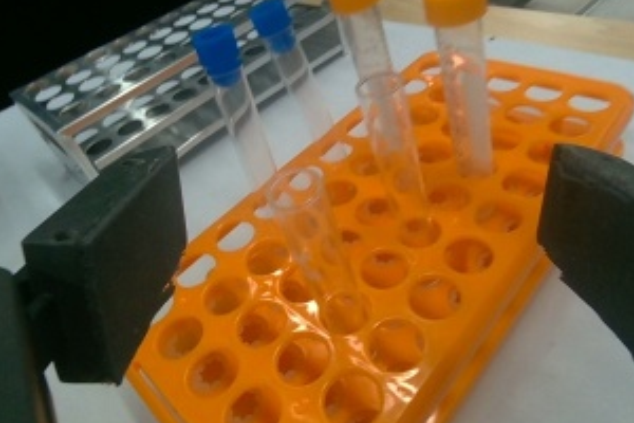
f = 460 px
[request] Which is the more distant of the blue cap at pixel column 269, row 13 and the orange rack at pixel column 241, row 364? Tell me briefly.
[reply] The blue cap is the more distant one.
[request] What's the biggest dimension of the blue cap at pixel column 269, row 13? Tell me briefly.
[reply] I'd guess 2 cm.
